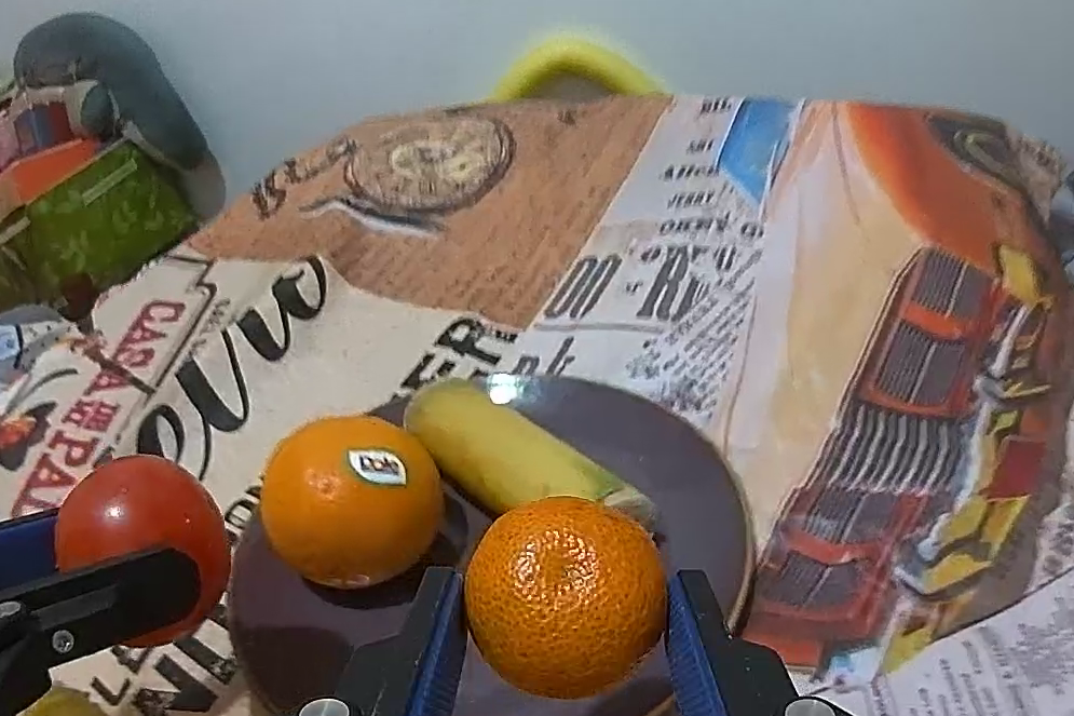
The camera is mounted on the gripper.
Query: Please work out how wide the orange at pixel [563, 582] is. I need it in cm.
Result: 3.4cm.
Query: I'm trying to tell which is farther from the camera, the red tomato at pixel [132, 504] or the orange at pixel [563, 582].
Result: The red tomato.
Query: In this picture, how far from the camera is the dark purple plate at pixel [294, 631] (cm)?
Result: 22.1cm.
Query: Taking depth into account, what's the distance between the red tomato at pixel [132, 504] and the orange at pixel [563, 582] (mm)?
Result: 105mm.
